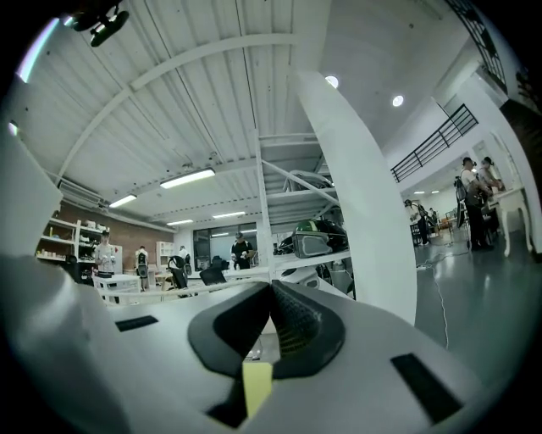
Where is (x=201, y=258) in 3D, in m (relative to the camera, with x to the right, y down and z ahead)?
(-2.980, 1.724, 4.844)

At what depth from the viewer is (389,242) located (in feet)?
1.405

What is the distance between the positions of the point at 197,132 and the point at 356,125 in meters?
2.073

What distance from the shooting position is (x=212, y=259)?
4.940 meters

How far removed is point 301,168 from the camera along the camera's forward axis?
122.5 centimetres

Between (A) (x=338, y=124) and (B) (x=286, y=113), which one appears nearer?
(A) (x=338, y=124)

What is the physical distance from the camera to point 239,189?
3.582m

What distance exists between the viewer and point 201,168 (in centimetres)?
239.1

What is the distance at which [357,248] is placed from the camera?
0.551 meters

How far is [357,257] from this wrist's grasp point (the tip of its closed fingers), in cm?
63.3

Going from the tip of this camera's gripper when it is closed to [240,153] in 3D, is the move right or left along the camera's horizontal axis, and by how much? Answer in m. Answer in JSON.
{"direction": "left", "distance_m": 0.593}

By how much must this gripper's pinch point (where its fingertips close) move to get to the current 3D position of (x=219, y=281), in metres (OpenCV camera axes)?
(-0.604, 0.683, 1.217)

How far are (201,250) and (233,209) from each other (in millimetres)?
2258

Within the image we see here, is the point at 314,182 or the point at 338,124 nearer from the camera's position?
the point at 338,124

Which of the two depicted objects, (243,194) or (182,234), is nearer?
(243,194)

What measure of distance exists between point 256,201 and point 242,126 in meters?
2.884

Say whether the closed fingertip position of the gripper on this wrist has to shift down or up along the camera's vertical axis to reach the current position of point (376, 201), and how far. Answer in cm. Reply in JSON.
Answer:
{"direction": "up", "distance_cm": 12.7}

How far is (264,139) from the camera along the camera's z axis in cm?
84.9

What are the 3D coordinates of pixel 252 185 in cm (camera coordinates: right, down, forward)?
(-55.9, -91.8, 348.3)

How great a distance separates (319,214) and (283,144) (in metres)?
0.820

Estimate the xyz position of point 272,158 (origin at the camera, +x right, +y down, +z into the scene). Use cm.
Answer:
(-0.4, -50.6, 101.9)

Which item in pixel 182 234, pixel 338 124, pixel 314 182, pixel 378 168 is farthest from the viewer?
pixel 182 234

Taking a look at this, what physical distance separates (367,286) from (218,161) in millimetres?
2795

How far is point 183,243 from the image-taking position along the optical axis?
4.659 meters

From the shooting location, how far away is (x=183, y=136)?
1.545m

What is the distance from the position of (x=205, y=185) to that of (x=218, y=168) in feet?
3.164

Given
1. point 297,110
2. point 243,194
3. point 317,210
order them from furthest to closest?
point 243,194
point 297,110
point 317,210
